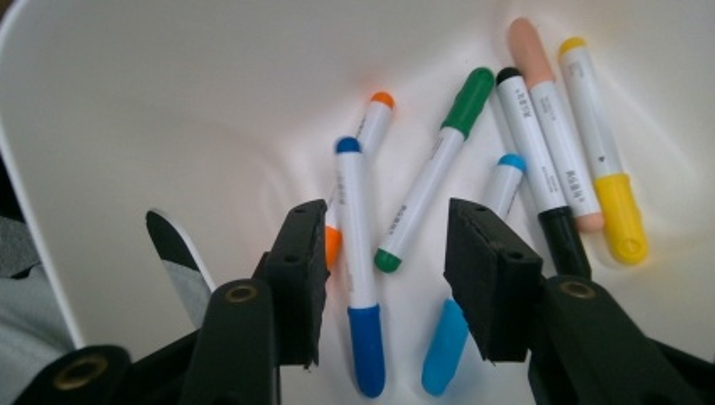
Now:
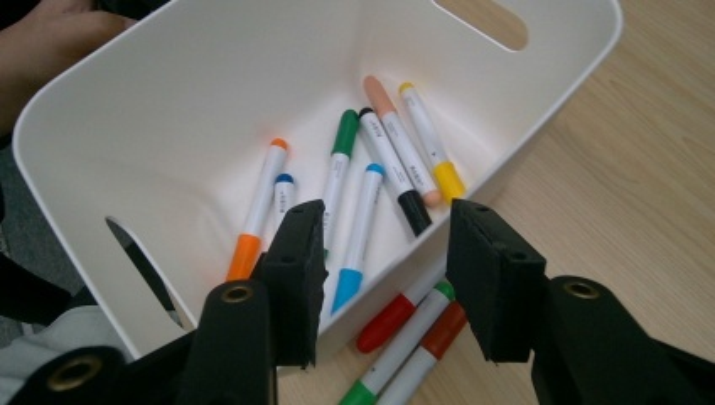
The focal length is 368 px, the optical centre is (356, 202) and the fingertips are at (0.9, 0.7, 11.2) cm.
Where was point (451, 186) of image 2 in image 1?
[621, 211]
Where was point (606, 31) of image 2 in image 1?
out of view
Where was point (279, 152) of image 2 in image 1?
[382, 111]
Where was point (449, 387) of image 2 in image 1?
out of view
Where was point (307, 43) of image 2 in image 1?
out of view
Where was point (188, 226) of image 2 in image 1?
[246, 201]
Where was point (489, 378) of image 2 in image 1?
out of view
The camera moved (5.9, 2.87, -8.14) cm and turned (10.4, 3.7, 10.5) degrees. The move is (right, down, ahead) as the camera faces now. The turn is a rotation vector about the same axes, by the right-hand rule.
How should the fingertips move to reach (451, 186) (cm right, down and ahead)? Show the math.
Match in image 1: (621, 211)
Lens distortion: small
Corrected for the turn = (621, 211) rotated by (-10.4, -3.7, -10.5) degrees = (592, 231)
Parallax in x = 592 - 451 = 141 px
Pixels from centre = 592 - 356 = 236 px
Depth = (focal length * move right - pixels from centre * move ahead) / parallax = (368 * 5.9 - 236 * (-8.14)) / 141 = (2171.2 - (-1921.04)) / 141 = 4092.24 / 141 = 29.0 cm
Right of the camera = (x - centre x) * depth / focal length = (451 - 356) * 29.0 / 368 = 7.5 cm
Down from the camera = (y - centre y) * depth / focal length = (186 - 202) * 29.0 / 368 = -1.3 cm
From the fingertips = (right, down, depth) - fingertips = (7.5, -1.3, 29.0) - (0.9, 0.7, 11.2) = (6.6, -2.0, 17.8) cm
Would closing now pinch that exact spot? no
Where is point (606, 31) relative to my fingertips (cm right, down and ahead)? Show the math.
Match in image 1: out of view, so can't triangulate
Depth: about 17.1 cm
Right of the camera: about 11.7 cm
Down from the camera: about -8.1 cm
From the fingertips = (right, down, depth) - fingertips = (11.7, -8.1, 17.1) - (0.9, 0.7, 11.2) = (10.8, -8.8, 5.9) cm
Would closing now pinch that exact spot? no
